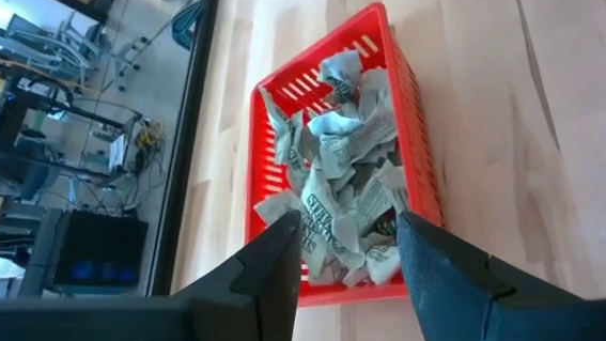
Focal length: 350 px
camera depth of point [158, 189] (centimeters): 257.8
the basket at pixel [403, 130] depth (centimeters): 15.1
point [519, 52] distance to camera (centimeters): 17.8
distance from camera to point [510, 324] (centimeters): 5.2
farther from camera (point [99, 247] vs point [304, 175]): point [99, 247]
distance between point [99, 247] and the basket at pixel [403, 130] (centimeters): 262.2
